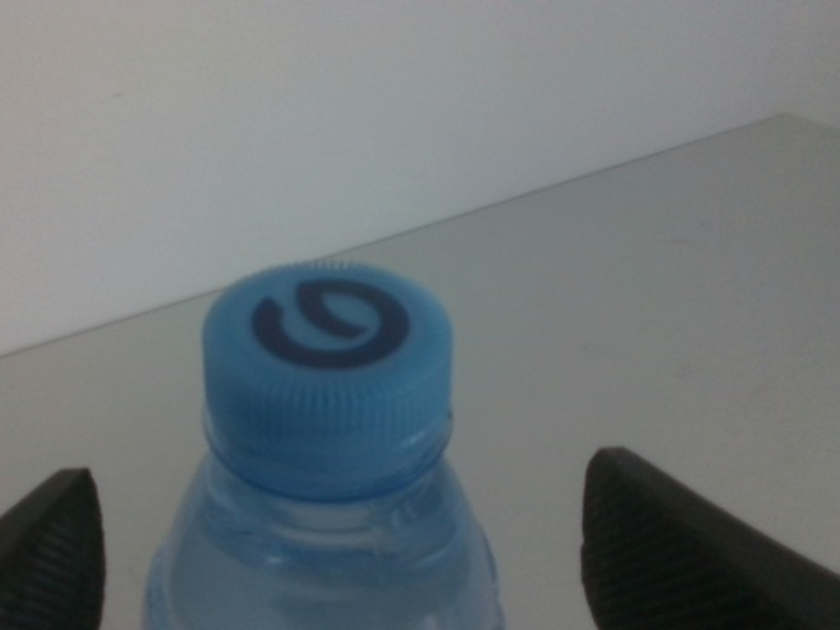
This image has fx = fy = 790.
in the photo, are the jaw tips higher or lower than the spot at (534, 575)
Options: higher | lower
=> higher
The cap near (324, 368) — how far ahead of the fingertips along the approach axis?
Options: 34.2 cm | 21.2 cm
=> 21.2 cm
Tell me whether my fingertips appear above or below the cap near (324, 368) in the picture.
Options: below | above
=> below
